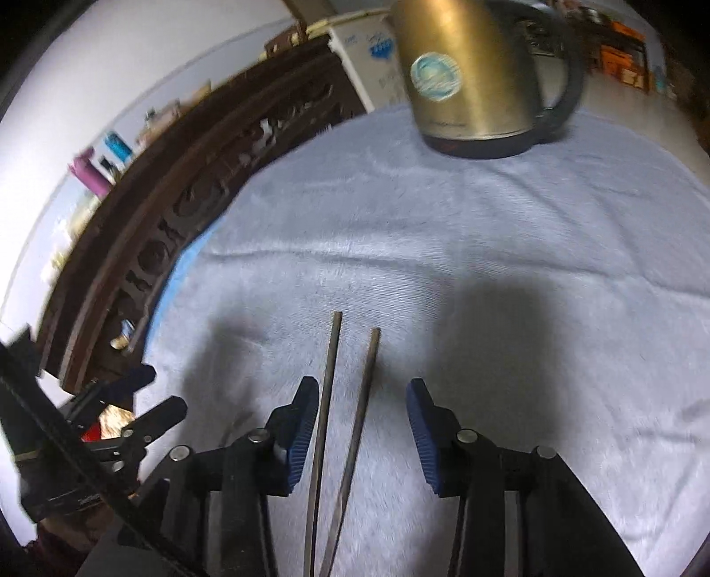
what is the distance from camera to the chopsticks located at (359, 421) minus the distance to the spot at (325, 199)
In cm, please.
About -13.3 centimetres
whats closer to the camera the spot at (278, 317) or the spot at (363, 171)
The spot at (278, 317)
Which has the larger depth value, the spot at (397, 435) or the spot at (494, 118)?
The spot at (494, 118)
